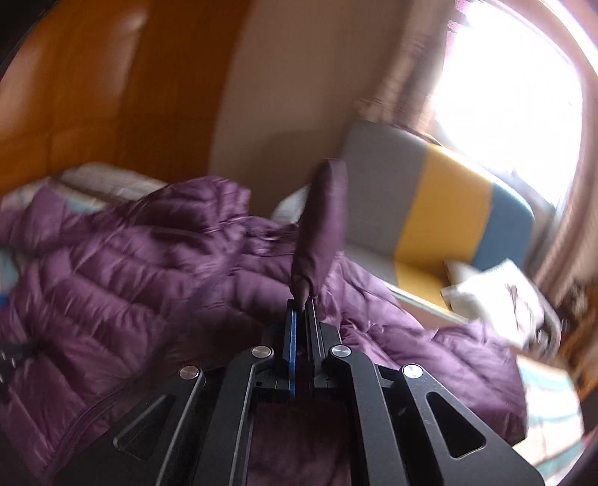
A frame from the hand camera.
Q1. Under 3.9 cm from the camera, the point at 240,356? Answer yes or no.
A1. No.

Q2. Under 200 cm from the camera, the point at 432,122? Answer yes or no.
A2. Yes.

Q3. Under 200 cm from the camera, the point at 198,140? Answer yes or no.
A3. Yes.

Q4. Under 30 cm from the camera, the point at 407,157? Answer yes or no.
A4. No.

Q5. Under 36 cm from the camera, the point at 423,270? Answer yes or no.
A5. No.

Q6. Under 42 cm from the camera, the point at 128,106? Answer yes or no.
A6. No.

